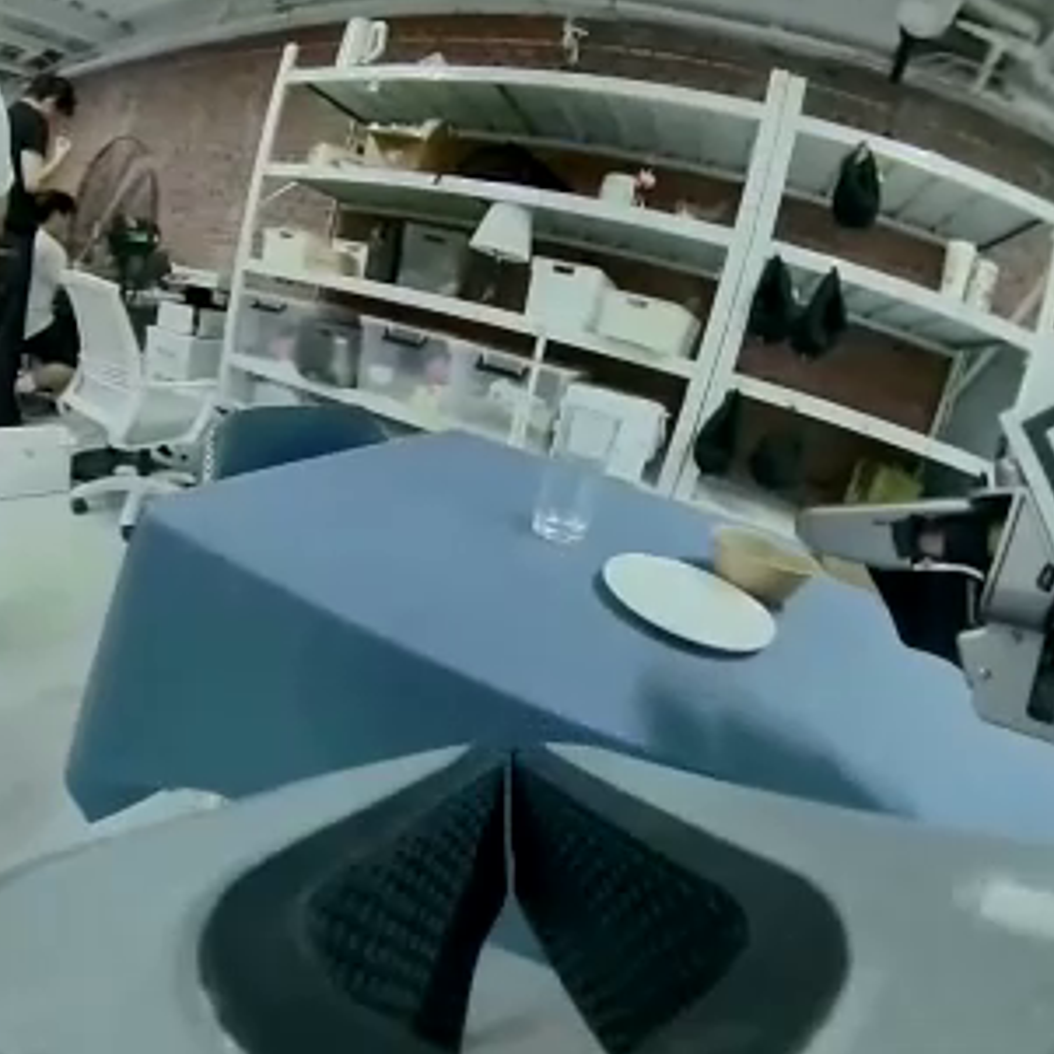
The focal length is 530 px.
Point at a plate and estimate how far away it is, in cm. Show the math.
Position in the image: (688, 604)
Edges: (608, 564), (768, 644)
Size in the image = √((768 - 608)² + (644 - 564)²) = 179 px
True size ≈ 15.0 cm
Distance from the camera = focal length · true size / size in the image = 530 · 15.0 / 179 = 44.4 cm
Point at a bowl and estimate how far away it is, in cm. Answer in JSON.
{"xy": [765, 565], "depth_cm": 46.0}
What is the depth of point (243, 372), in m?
2.196
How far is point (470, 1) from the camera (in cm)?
198.9
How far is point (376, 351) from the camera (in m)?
1.935
